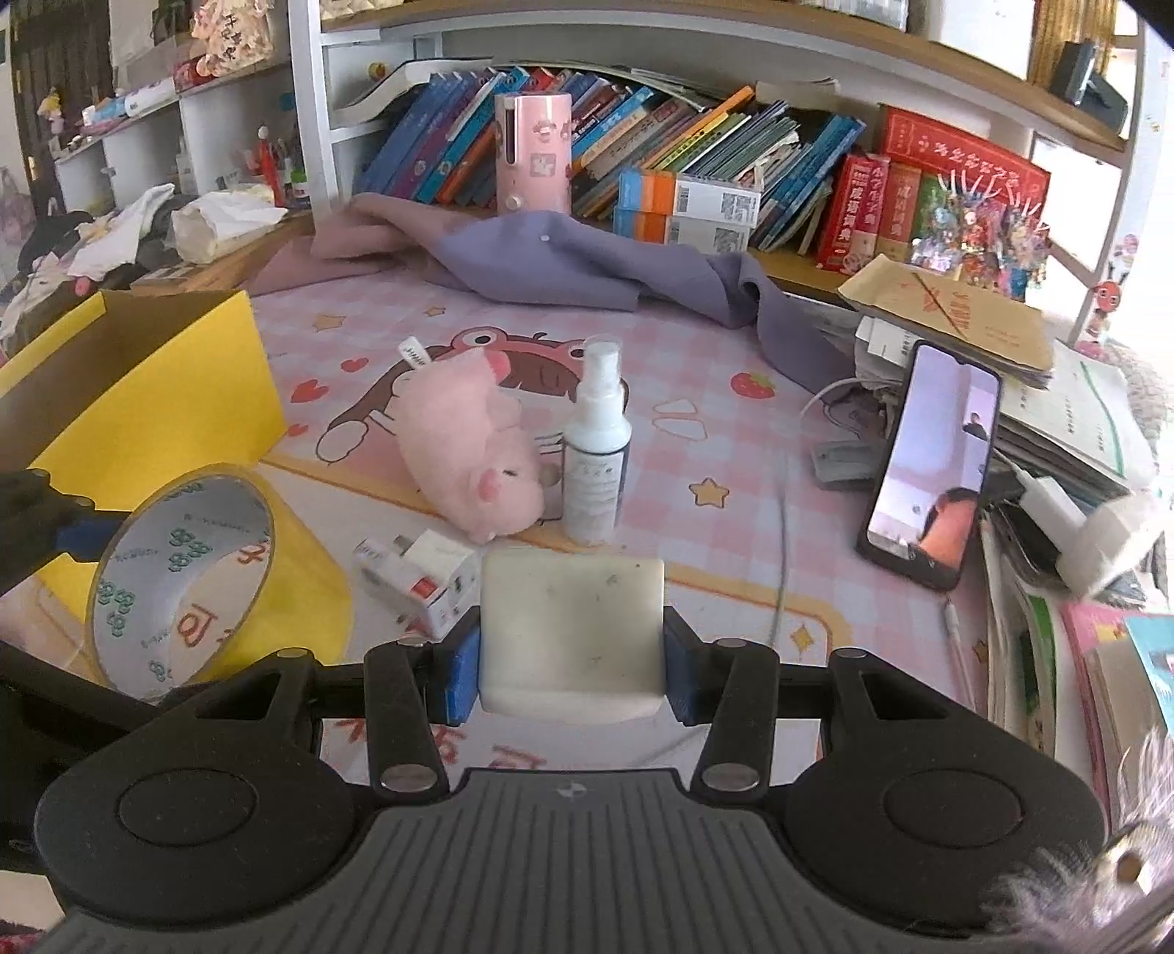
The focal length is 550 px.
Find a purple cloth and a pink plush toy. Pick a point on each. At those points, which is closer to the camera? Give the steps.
Purple cloth: pixel (523, 256), depth ≈ 47.9 cm
Pink plush toy: pixel (467, 452), depth ≈ 27.5 cm
Compare the depths: 27.5 < 47.9
Closer: pink plush toy
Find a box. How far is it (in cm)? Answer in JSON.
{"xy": [136, 392], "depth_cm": 22.8}
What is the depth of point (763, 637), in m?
0.258
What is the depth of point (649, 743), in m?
0.221
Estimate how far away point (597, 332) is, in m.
0.471
